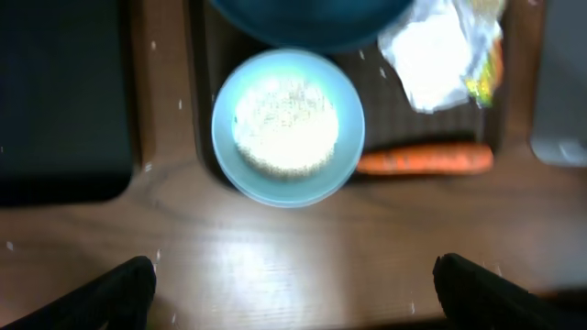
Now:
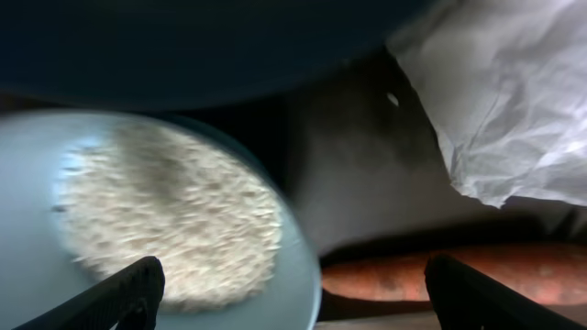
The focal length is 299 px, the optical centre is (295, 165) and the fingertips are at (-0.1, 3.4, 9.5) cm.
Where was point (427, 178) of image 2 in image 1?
[400, 112]
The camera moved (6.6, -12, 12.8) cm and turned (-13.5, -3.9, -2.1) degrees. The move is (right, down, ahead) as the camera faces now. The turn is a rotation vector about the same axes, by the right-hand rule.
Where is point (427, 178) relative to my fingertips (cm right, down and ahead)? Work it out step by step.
Match in image 1: (400, 112)
Lens distortion: small
Without the rotation = (400, 112) rotated by (13.5, 3.9, 2.1) degrees = (436, 37)
Disparity in y = 37 - 178 = -141 px
Pixels from centre = 37 - 165 = -128 px
Depth = (focal length · move down - pixels from centre · move ahead) / disparity = (299 · (-12) - (-128) · 12.8) / (-141) = (-3588 - (-1638.4)) / (-141) = -1949.6 / (-141) = 13.8 cm
Right of the camera = (x - centre x) · depth / focal length = (427 - 295) · 13.8 / 299 = 6.1 cm
Down from the camera = (y - centre y) · depth / focal length = (178 - 165) · 13.8 / 299 = 0.6 cm
Offset = (right, down, depth) - fingertips = (6.1, 0.6, 13.8) - (-0.1, 3.4, 9.5) = (6.2, -2.8, 4.3) cm
Between the fingers? no
